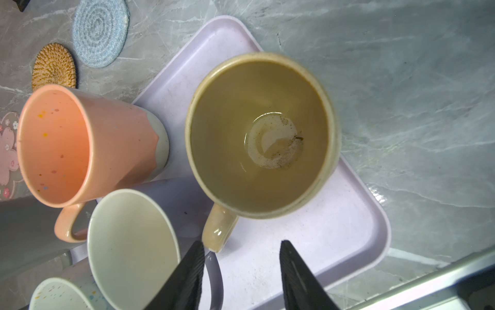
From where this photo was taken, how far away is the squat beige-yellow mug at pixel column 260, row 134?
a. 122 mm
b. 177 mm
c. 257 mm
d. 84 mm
b
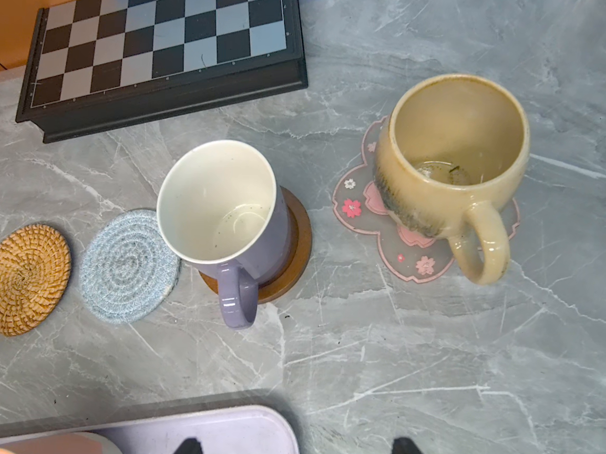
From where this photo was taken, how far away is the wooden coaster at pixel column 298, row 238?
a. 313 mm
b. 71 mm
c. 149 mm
a
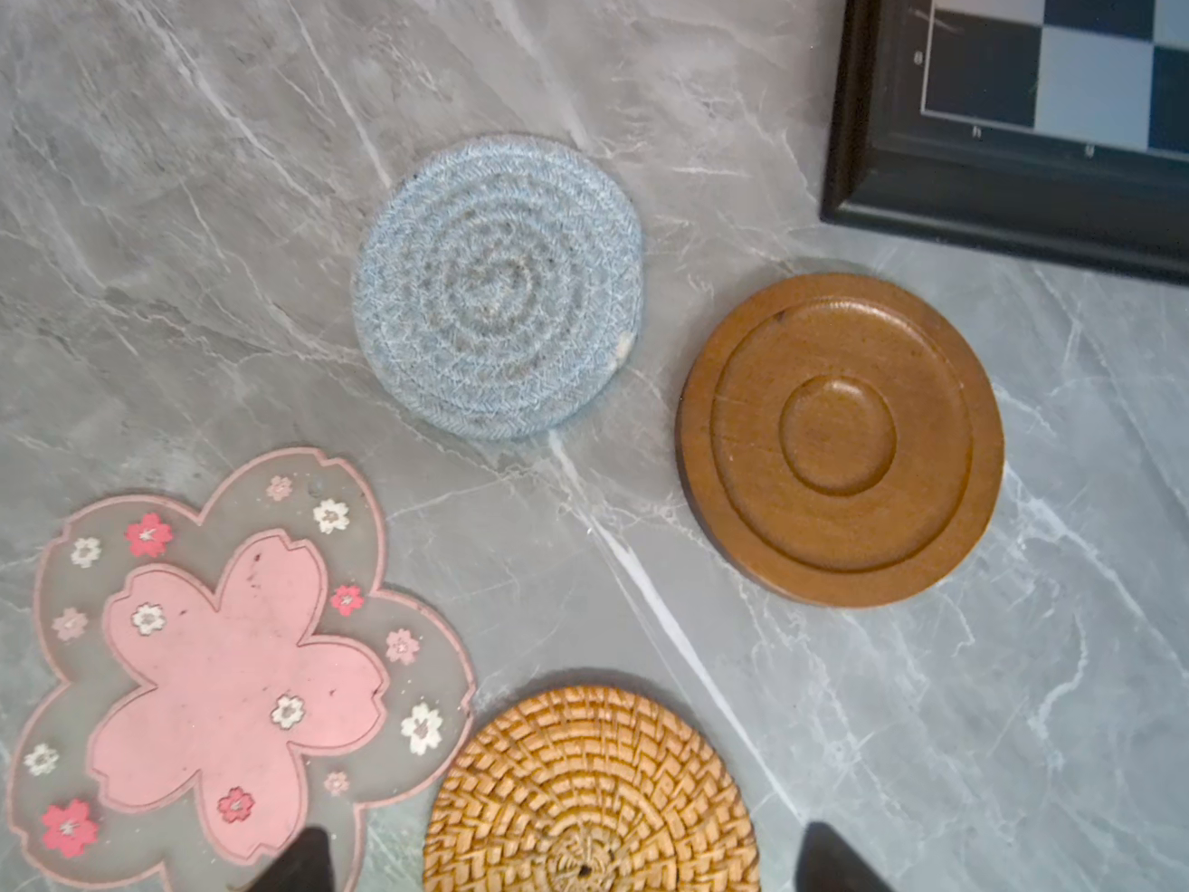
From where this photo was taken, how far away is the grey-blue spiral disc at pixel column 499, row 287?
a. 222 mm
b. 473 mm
a
